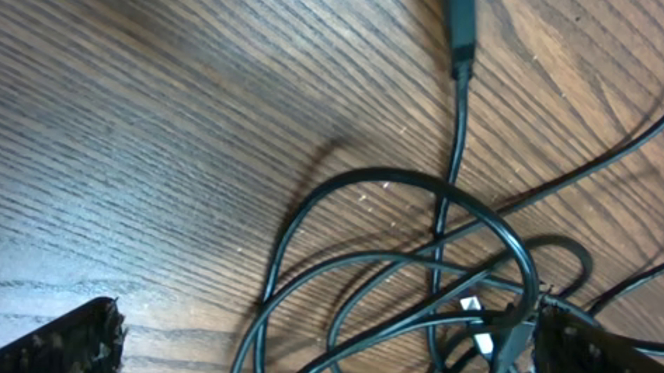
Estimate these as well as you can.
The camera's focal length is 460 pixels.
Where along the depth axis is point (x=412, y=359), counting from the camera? 23.3 centimeters
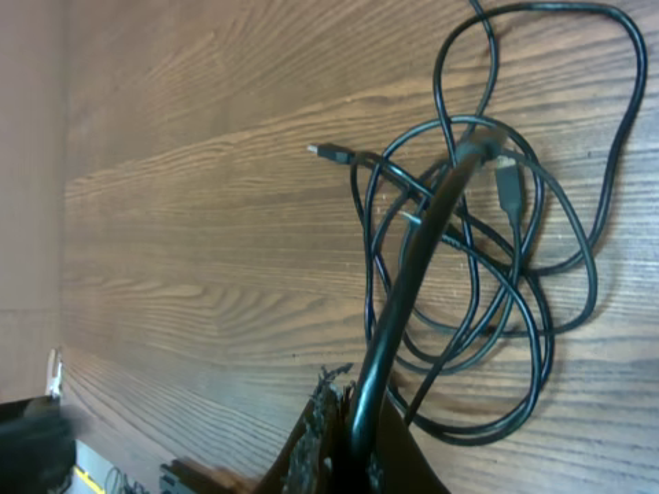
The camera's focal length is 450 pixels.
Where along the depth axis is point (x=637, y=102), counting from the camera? 21.8 centimeters
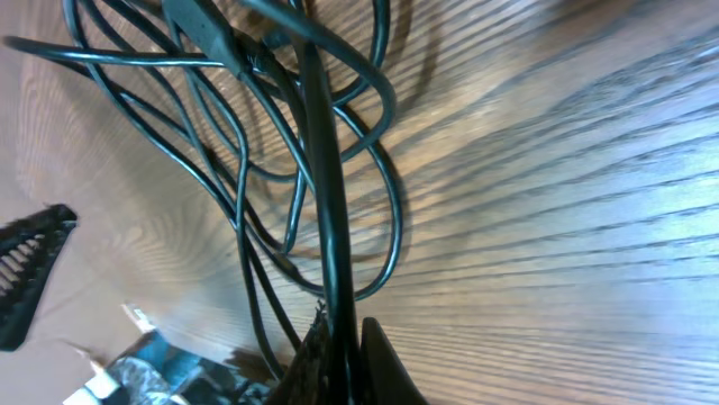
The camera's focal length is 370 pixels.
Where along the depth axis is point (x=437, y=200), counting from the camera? 14.5 centimeters
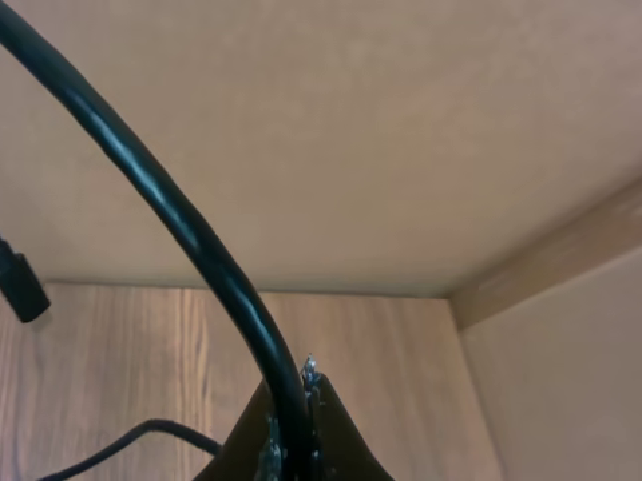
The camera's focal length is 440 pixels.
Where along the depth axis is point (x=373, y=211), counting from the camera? 46.5 centimeters
